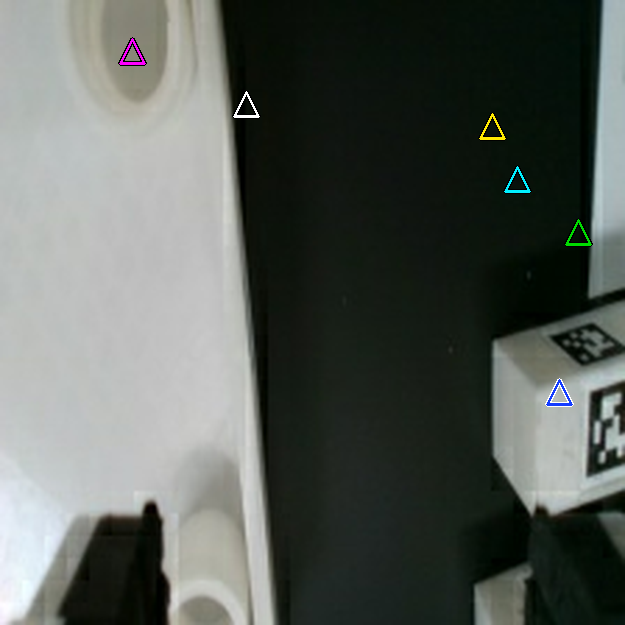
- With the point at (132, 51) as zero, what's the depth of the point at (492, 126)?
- My estimate is 27 millimeters.
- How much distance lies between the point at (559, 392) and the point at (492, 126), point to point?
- 59 millimeters or so.
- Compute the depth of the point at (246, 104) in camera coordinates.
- It's 151 millimeters away.
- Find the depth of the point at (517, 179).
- Depth: 171 millimeters.
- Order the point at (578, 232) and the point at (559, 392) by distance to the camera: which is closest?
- The closer one is the point at (559, 392).
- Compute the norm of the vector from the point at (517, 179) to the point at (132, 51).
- ~141 millimeters
